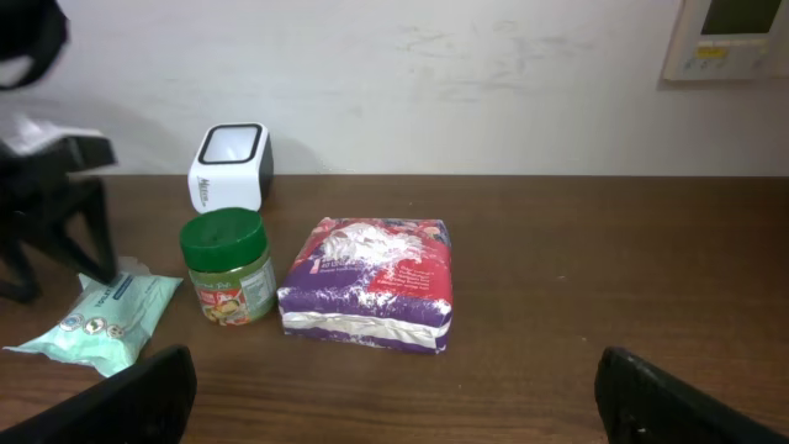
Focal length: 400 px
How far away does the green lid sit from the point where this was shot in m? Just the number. 0.311
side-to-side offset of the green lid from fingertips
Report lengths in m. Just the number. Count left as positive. 0.132
